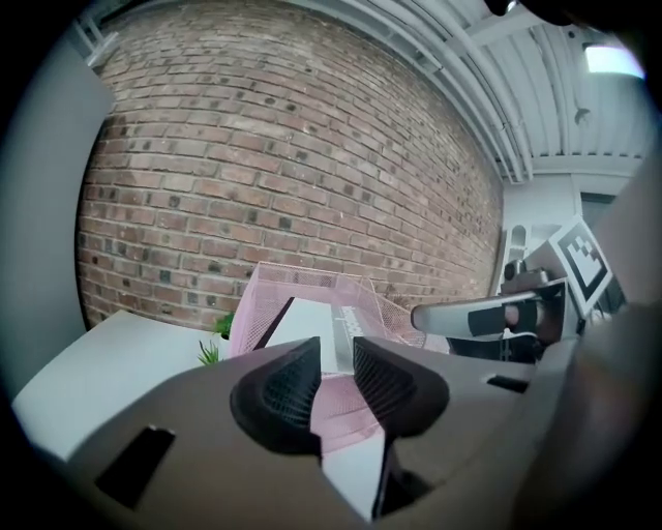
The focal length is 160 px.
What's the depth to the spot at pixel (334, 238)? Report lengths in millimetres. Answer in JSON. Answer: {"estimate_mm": 546}
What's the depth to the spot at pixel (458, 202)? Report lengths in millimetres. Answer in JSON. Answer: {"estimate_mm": 842}
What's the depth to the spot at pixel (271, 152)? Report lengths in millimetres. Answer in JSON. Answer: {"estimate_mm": 409}
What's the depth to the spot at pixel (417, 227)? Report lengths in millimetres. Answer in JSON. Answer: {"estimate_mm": 704}
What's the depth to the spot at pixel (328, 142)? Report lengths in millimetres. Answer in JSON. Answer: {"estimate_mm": 468}
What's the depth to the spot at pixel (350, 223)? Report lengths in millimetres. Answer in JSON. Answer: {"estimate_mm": 558}
